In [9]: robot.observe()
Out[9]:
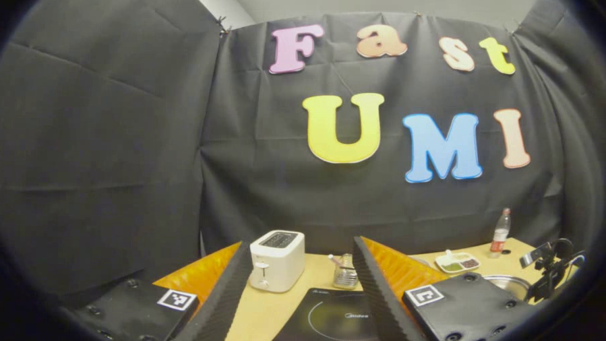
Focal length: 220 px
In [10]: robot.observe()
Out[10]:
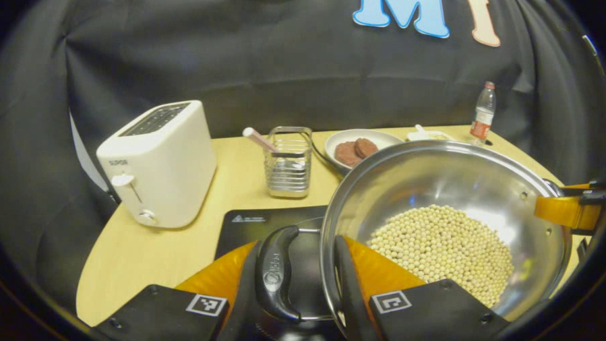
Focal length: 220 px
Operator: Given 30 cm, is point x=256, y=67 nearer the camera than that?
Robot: no
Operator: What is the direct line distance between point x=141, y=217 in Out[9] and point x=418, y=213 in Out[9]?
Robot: approximately 106.9 cm
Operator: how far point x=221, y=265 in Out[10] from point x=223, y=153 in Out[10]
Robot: approximately 46.6 cm
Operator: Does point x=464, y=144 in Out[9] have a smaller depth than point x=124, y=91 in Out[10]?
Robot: no
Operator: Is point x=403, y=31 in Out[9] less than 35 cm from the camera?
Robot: no
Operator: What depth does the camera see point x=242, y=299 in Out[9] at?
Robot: approximately 52.3 cm
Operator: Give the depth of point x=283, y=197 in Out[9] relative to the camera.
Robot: approximately 92.1 cm
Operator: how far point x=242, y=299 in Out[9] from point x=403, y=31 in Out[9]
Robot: approximately 150.3 cm
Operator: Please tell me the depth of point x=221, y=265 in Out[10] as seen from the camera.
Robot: approximately 10.5 cm
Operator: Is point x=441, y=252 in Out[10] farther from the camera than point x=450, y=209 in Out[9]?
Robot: no
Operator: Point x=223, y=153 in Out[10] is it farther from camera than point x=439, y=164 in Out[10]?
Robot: yes
